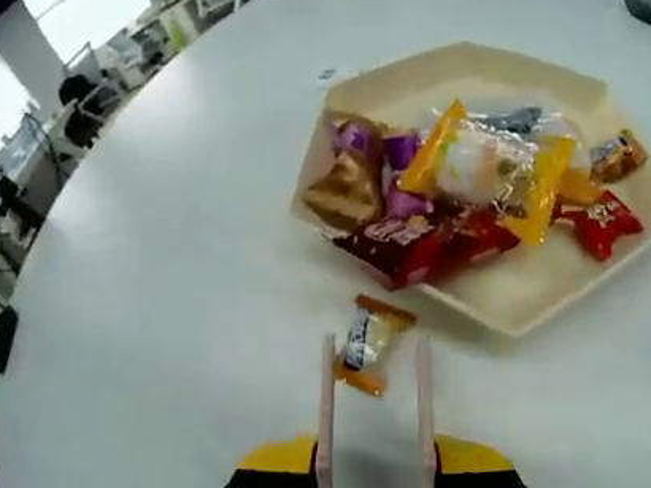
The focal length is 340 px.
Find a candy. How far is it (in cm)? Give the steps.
Pixel: (359, 366)
Edges: (353, 385), (388, 305)
Size in the image = √((388 − 353)² + (385 − 305)²) = 87 px
Actual size ≈ 3.9 cm
Distance = focal length × actual size / size in the image = 340 × 3.9 / 87 = 15.2 cm
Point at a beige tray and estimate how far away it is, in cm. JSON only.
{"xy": [510, 294], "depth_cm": 14.3}
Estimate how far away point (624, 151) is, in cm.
14.2
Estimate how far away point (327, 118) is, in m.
0.185
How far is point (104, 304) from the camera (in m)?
0.209
